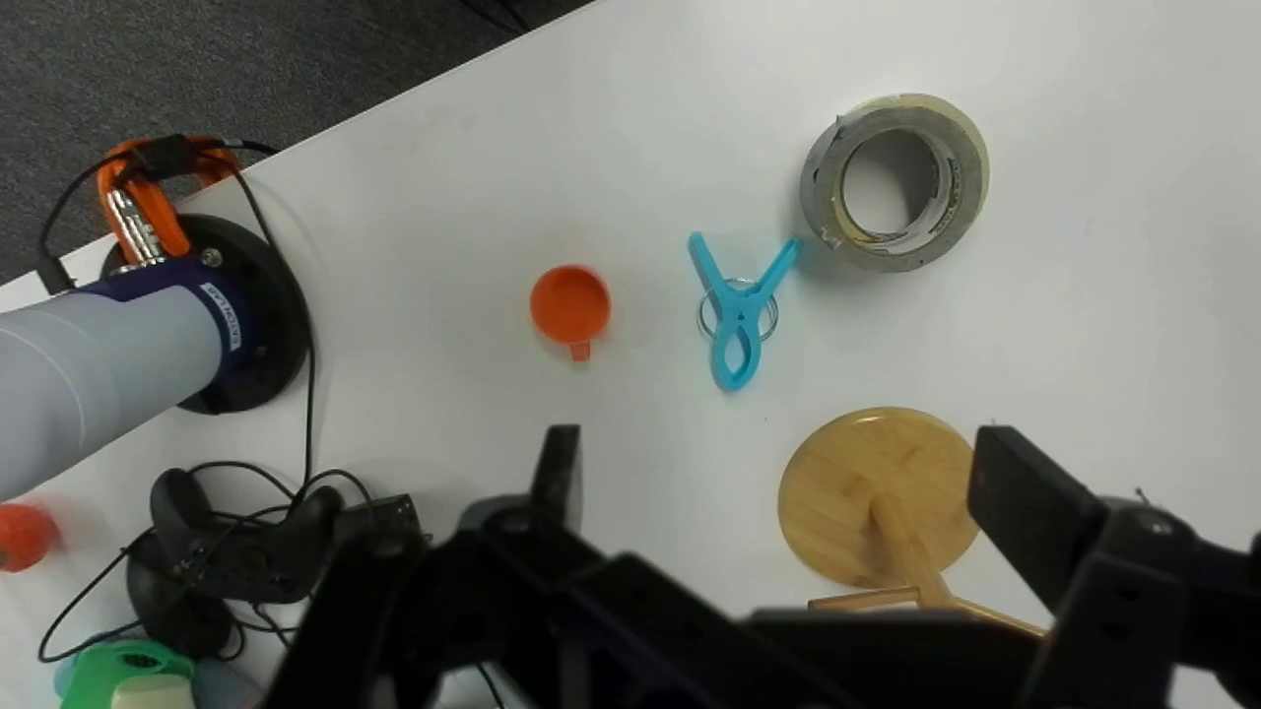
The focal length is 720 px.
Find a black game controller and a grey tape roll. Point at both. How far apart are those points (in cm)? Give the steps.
Black game controller: at (256, 564), depth ≈ 59.0 cm
Grey tape roll: at (917, 114), depth ≈ 43.2 cm
Difference in the image plane ≈ 57.1 cm
Depth difference = 59.0 - 43.2 = 15.8 cm
Straight-line distance = √(difference in the image plane² + depth difference²) = √(57.1² + 15.8²) = 59.2 cm
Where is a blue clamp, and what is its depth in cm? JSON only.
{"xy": [737, 301], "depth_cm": 52.5}
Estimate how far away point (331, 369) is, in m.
0.581
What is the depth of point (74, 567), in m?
0.657
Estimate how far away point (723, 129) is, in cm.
50.4
